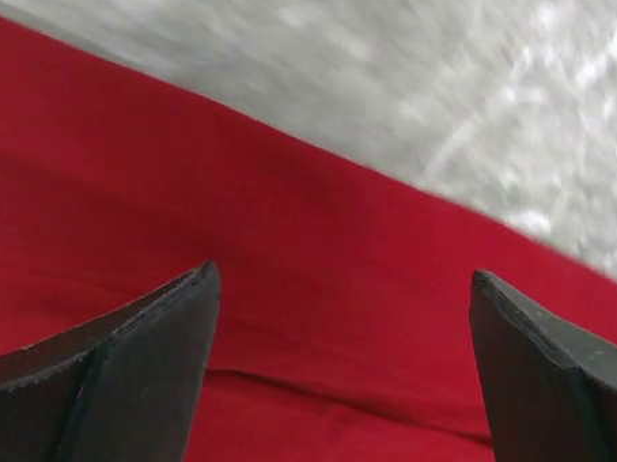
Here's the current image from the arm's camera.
Measured along the approach axis, the fingertips are short of the red cloth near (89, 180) by 0.048 m.
To bring the tool in line with the red cloth, nudge it left.
